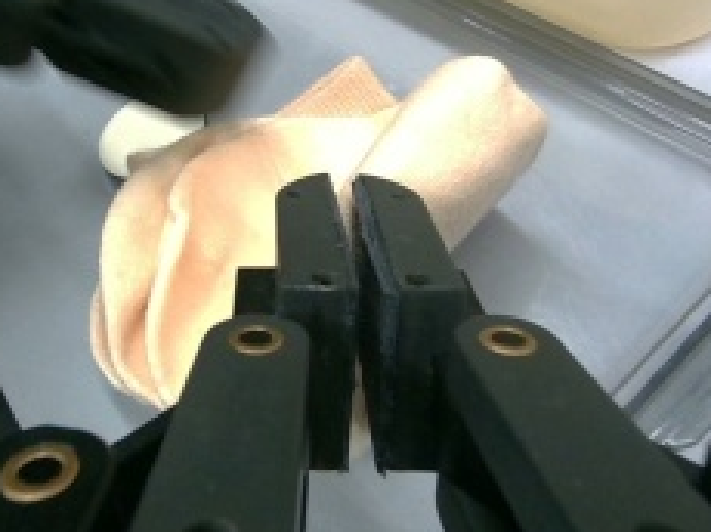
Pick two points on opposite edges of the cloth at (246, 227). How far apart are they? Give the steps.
Physical span ≈ 9.8 cm
Edge pixels: (89, 315), (514, 80)
Span in pixels = √((514 − 89)² + (315 − 80)²) = 486 px
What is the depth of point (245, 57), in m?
0.136
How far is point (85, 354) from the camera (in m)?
0.170
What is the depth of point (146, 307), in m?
0.133
